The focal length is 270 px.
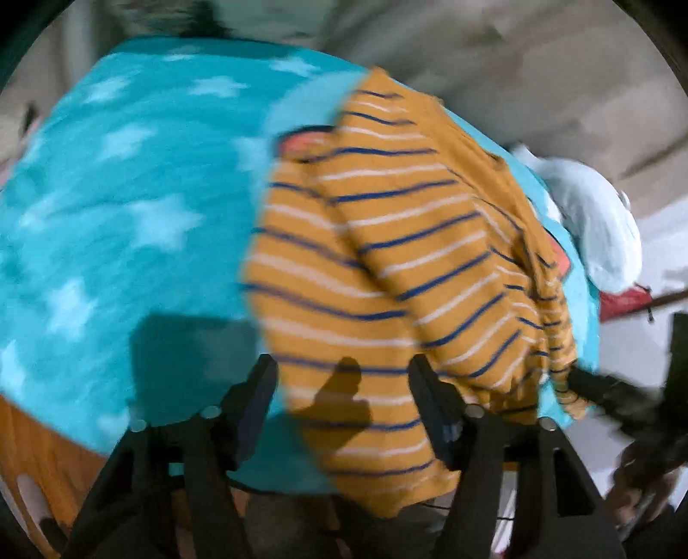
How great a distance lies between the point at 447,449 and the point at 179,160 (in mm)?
271

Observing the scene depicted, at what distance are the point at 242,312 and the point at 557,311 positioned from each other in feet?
1.30

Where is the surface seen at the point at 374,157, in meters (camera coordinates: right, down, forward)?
(0.029, -0.116, 0.214)

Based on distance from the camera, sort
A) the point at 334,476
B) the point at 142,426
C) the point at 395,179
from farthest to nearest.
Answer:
the point at 395,179
the point at 334,476
the point at 142,426

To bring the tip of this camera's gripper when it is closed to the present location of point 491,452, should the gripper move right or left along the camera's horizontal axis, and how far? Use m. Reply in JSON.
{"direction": "right", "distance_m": 0.041}

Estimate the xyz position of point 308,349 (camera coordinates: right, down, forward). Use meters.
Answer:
(-0.024, 0.043, 0.181)

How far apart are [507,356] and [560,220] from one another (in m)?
0.44

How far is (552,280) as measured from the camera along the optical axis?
28.7cm

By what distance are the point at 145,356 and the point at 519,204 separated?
0.45 m

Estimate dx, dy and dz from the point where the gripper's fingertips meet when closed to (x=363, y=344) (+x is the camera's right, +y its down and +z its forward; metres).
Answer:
(0.016, 0.007, 0.063)

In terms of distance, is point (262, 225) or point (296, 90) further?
point (296, 90)

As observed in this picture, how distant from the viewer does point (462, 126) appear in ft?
1.11

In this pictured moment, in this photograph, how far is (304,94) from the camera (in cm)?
24.7

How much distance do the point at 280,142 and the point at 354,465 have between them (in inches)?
11.26

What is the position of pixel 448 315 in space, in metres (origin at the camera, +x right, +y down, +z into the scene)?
(0.085, 0.022, 0.201)

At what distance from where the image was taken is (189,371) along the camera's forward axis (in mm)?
162

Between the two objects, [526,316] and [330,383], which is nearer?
[330,383]

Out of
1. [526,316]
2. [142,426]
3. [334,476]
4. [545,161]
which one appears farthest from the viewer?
[545,161]

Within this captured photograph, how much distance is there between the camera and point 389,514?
17.2cm

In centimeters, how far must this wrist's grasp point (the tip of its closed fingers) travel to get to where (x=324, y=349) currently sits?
5.6

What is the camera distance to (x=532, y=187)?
393mm

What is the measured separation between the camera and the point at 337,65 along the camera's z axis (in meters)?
0.28

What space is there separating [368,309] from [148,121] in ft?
0.94

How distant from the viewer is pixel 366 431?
0.18 m

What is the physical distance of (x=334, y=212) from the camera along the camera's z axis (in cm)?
19.7

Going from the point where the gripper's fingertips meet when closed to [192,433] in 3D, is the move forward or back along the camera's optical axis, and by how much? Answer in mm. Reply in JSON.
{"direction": "back", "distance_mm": 66}

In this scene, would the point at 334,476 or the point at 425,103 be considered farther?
the point at 425,103
